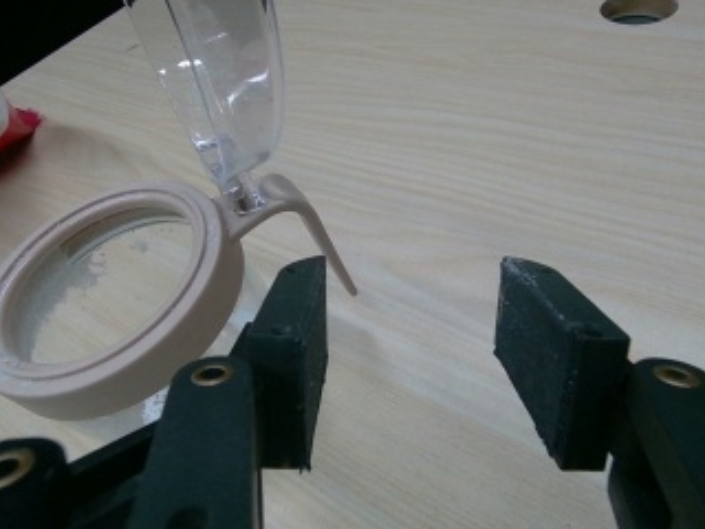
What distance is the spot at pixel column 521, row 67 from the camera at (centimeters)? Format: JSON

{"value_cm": 31.8}

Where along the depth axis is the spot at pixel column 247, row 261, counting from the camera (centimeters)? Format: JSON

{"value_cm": 26.5}

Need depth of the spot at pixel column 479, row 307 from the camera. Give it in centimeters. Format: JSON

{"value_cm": 21.2}

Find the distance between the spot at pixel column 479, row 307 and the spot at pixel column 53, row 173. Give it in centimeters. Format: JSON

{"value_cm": 34.0}

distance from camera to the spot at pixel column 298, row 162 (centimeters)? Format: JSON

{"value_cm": 31.0}

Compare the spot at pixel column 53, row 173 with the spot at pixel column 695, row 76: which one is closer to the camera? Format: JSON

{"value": "spot at pixel column 695, row 76"}

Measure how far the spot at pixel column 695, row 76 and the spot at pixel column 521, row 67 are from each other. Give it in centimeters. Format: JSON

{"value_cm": 10.2}

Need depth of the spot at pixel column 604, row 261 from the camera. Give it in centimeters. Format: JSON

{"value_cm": 21.1}

